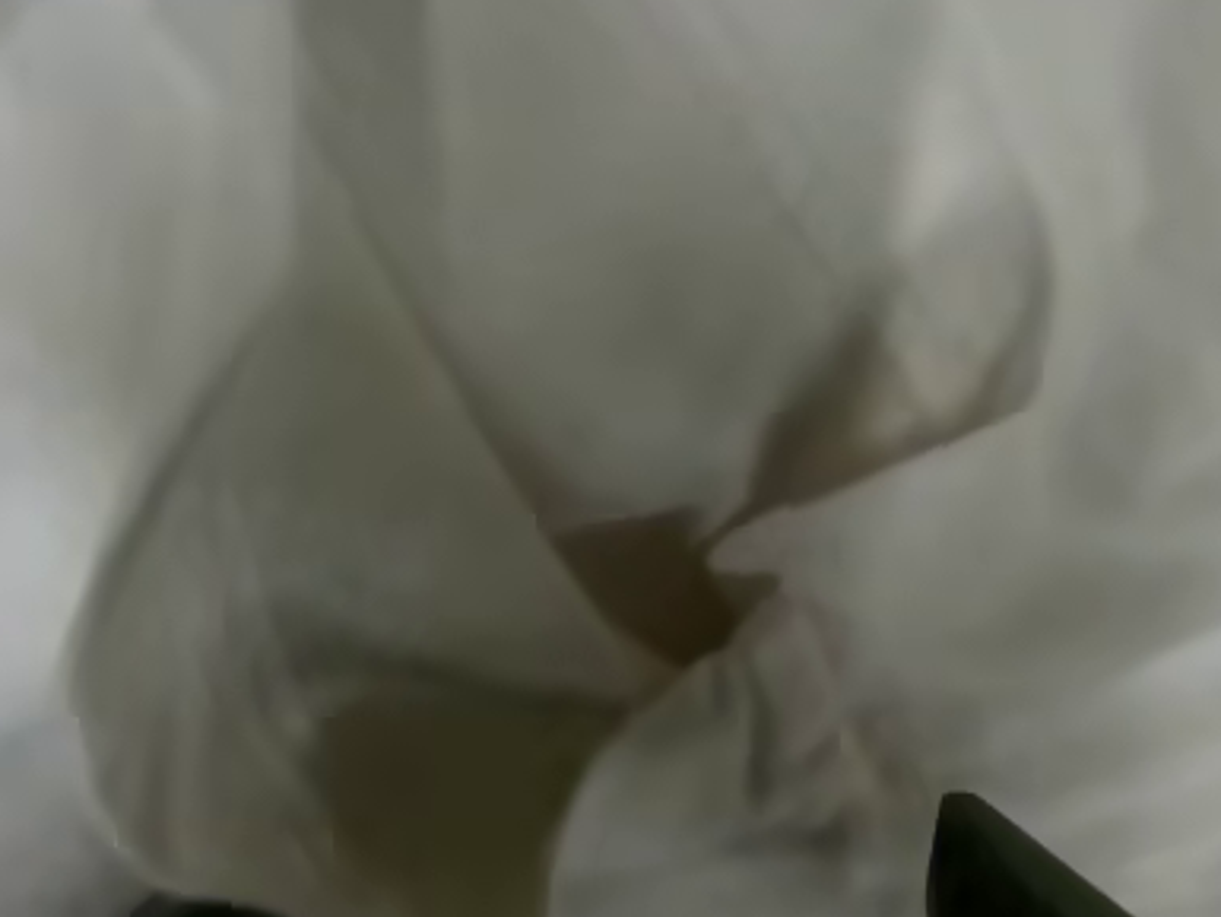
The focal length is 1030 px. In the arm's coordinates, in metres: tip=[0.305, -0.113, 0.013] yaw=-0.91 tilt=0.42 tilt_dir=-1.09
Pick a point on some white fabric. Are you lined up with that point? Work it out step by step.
White fabric: at (1029, 258)
Spot straight below the gripper: (548, 685)
Gap right in the picture ≈ 0.058 m
Gap up in the picture ≈ 0.041 m
Picture right, in the arm's axes = (cos(yaw), sin(yaw)) = (cos(-0.91), sin(-0.91)) = (0.614, -0.790)
Picture up, in the arm's axes = (-sin(yaw), cos(yaw)) = (0.790, 0.614)
Move = gap right · picture right + gap up · picture up = 0.058 · (0.614, -0.790) + 0.041 · (0.790, 0.614) = (0.068, -0.021) m
New position = tip + move = (0.305, -0.113) + (0.068, -0.021) = (0.373, -0.134) m
Length of the move = √(0.068² + (-0.021)²) = 0.071 m
Lined up (within 0.02 m)? 0.071 ≥ 0.02, so no
